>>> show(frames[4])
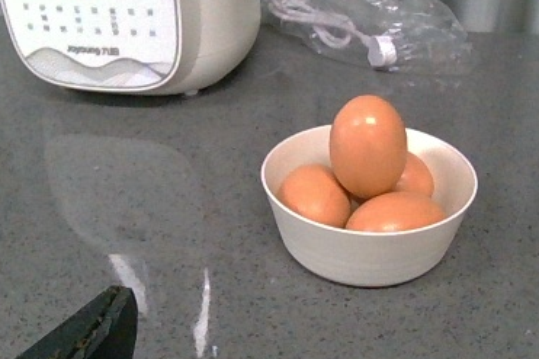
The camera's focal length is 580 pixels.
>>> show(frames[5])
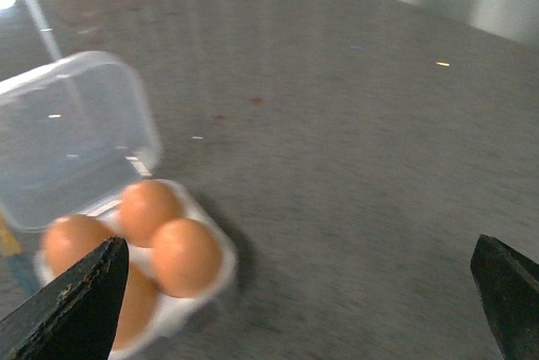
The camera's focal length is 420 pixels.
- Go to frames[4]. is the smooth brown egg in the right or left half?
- right
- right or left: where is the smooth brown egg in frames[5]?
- left
